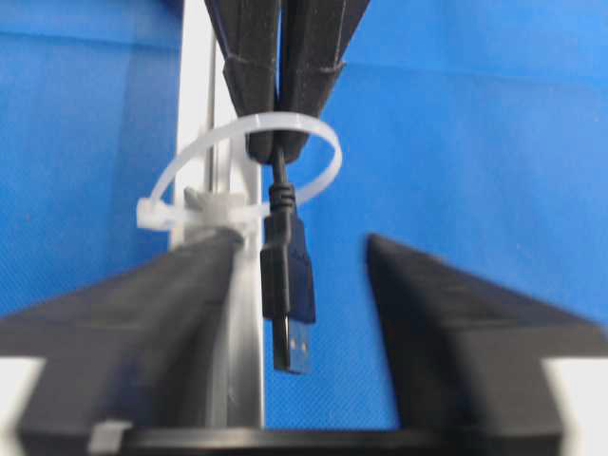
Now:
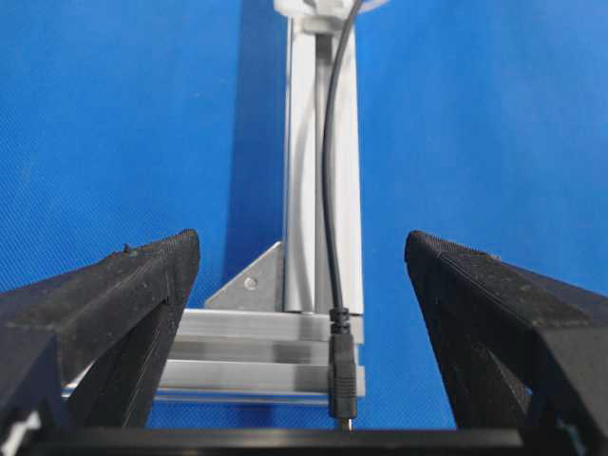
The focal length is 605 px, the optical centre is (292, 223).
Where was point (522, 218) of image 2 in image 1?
out of view
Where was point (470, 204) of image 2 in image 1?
out of view
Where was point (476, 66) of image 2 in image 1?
[454, 239]
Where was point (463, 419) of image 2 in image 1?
on the gripper
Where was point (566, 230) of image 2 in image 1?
out of view
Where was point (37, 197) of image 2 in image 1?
out of view
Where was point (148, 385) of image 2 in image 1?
on the gripper
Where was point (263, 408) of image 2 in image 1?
out of view
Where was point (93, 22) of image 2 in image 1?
out of view
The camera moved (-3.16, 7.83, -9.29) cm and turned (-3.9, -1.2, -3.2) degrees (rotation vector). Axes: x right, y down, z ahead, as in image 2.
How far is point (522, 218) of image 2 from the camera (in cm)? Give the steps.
In image 1: out of view, so can't triangulate
Depth by eye ≈ 28.7 cm
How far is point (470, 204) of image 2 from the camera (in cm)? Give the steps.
In image 1: out of view, so can't triangulate
Depth by eye ≈ 28.6 cm
